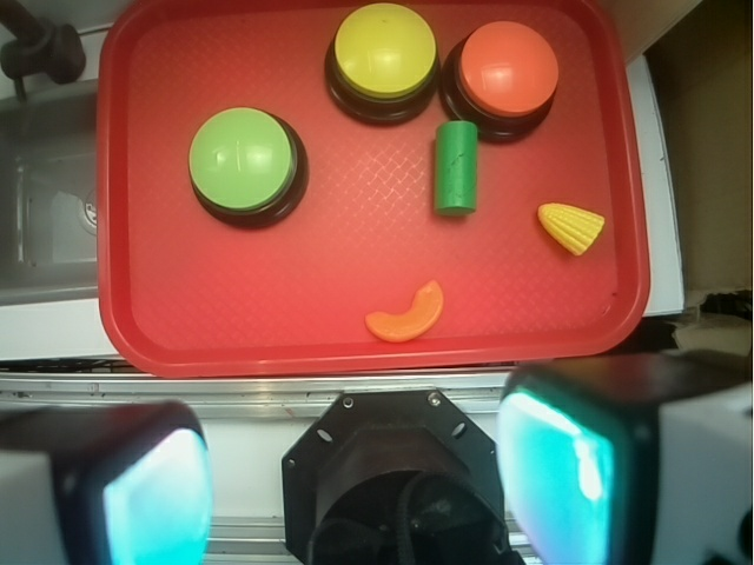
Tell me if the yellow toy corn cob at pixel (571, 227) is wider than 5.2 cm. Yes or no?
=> No
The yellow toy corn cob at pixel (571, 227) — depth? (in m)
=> About 0.272 m
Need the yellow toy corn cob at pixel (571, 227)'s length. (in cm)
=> About 4.5 cm
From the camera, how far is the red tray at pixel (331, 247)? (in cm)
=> About 29.1 cm
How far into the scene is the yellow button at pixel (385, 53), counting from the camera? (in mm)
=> About 263 mm
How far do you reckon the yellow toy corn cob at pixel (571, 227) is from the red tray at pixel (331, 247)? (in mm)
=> About 174 mm
